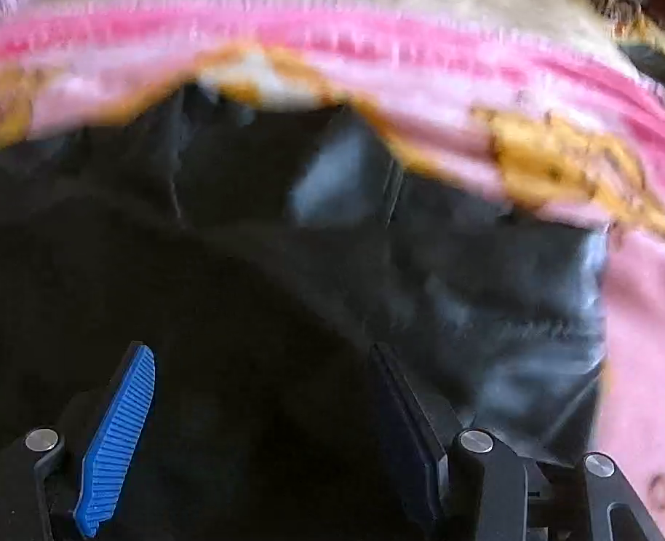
How far from the camera would you say the spot at pixel column 392, row 183 is (centimetres)?
26.0 cm

Identify the one closer to the camera: the spot at pixel column 330, row 478 or the spot at pixel column 310, row 81.
the spot at pixel column 330, row 478

How far away from the viewer does the spot at pixel column 344, row 461 sit (centimetres)?
14.2 cm

